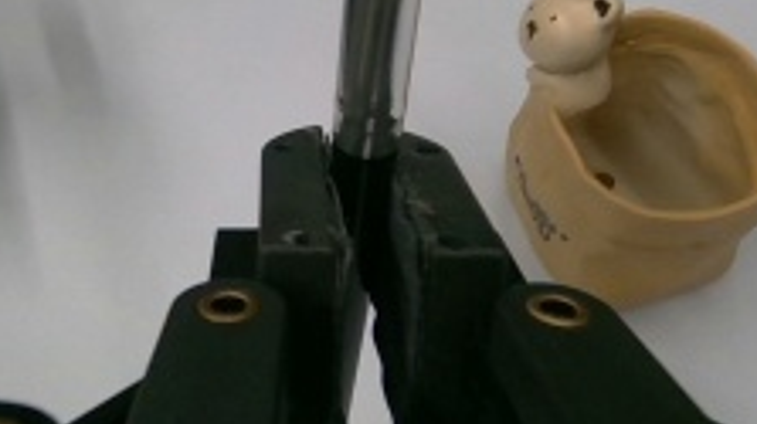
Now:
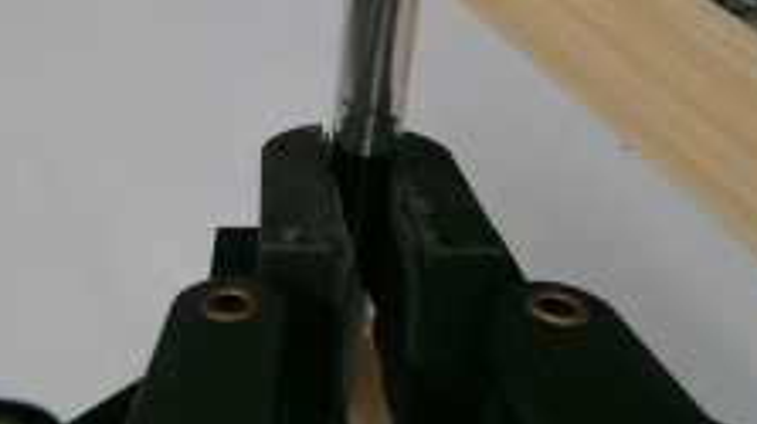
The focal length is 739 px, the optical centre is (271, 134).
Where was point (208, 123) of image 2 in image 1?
out of view
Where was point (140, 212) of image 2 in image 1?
hidden
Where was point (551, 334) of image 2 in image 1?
on the gripper
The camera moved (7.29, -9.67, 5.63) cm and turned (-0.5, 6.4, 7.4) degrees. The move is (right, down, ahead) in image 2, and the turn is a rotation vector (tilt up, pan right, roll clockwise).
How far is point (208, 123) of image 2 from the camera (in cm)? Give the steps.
Same point in image 1: out of view, so can't triangulate
Estimated depth ≈ 32.4 cm
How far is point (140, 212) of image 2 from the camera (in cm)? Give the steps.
Same point in image 1: hidden, so can't triangulate
Estimated depth ≈ 30.6 cm
